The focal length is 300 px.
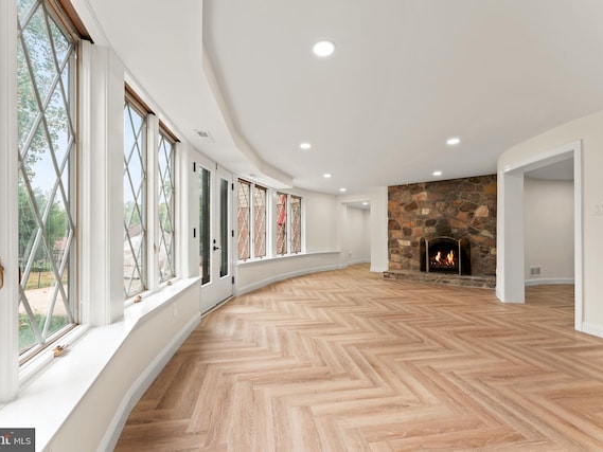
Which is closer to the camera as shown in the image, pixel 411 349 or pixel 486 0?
pixel 486 0

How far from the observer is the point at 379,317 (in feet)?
12.3

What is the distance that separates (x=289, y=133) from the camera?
3.53 metres

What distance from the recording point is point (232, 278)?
16.1 ft

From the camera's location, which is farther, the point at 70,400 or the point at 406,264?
the point at 406,264

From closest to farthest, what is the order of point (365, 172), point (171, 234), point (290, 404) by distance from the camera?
point (290, 404), point (171, 234), point (365, 172)

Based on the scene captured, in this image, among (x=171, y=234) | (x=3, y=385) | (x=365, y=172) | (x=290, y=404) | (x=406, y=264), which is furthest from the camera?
(x=406, y=264)

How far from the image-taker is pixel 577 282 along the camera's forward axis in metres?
3.23

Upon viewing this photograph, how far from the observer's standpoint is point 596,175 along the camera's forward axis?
10.0ft

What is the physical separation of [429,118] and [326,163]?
2.14 metres

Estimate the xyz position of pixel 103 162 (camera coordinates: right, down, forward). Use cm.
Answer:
(-110, -35, 164)

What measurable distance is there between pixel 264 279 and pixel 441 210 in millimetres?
4134

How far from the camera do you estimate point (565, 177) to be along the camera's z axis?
18.7ft

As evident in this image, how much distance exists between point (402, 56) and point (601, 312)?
3293 millimetres

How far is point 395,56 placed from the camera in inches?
76.3

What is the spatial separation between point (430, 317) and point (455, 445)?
2.44 meters

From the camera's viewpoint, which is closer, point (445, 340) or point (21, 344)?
point (21, 344)

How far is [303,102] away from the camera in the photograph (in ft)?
8.69

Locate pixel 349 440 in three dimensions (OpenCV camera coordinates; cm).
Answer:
(24, 110, 152)

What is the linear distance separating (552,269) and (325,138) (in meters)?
5.71

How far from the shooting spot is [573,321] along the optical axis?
3573 mm

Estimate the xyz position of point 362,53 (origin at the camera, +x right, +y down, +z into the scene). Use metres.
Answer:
(0.39, -1.11, 1.90)

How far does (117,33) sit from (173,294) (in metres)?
1.87
